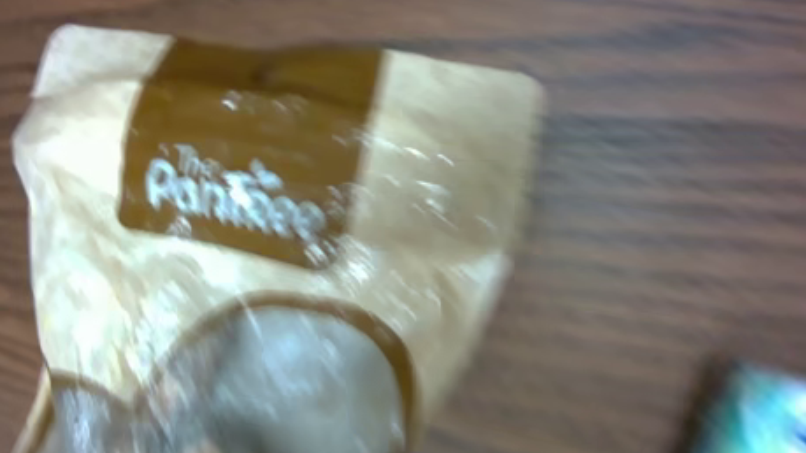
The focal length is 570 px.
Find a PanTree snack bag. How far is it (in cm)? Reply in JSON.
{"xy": [278, 192], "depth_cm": 15.8}
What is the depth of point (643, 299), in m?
0.159
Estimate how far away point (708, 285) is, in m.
0.155
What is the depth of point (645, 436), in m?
0.162
